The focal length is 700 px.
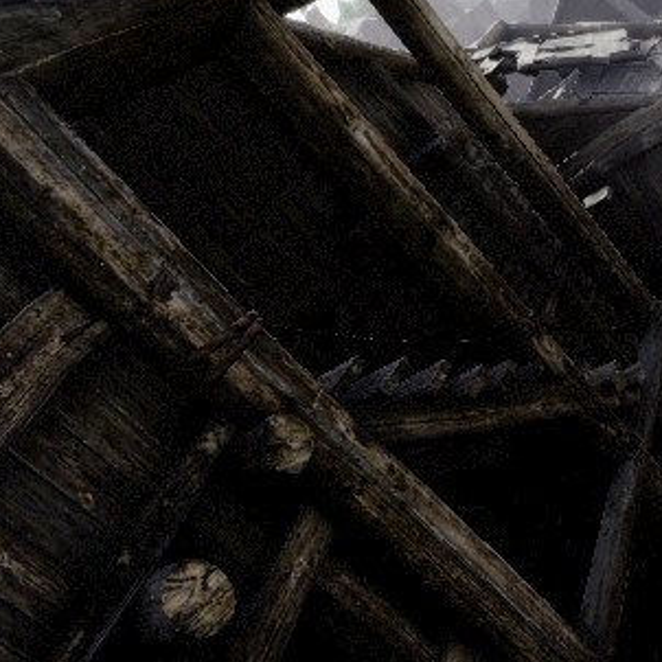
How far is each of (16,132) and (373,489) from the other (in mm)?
2417

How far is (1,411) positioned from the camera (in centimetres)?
315

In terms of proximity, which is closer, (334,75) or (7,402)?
(7,402)

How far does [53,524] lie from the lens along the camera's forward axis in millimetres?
3123

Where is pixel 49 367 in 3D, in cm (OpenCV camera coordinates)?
(-119, 18, 335)

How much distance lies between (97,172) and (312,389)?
4.86 ft

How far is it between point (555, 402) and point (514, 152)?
2865 millimetres

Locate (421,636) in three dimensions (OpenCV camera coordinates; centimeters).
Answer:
(54, 178, 389)

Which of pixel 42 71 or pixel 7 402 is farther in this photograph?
pixel 42 71

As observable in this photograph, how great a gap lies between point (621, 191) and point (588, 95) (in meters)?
2.17

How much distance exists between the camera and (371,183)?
537cm

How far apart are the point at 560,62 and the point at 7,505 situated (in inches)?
594

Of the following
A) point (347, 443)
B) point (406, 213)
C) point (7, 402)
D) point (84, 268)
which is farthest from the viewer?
point (406, 213)

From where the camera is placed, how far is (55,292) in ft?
11.6

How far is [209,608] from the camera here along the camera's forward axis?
2863 mm

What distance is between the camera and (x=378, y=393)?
429 cm

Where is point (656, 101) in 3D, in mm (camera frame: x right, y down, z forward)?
(6714, -4687, 13912)

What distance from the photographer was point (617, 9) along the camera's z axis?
2390cm

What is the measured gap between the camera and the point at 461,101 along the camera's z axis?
23.2 feet

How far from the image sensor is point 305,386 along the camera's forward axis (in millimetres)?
3929

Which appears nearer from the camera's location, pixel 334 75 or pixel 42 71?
pixel 42 71

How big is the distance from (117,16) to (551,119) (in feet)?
42.1

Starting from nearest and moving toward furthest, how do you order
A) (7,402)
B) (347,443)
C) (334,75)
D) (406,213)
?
(7,402), (347,443), (406,213), (334,75)
